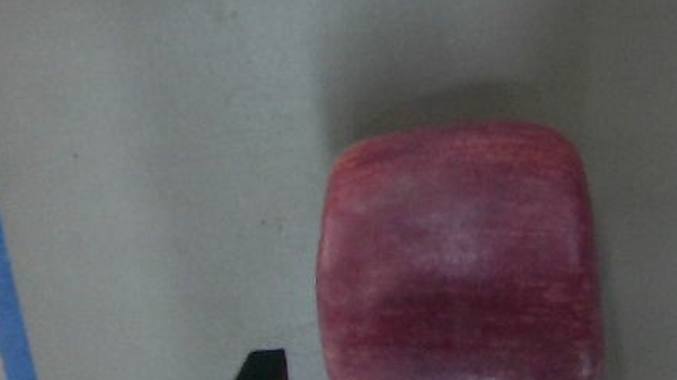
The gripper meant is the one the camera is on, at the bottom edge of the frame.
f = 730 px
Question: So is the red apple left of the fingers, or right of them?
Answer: Left.

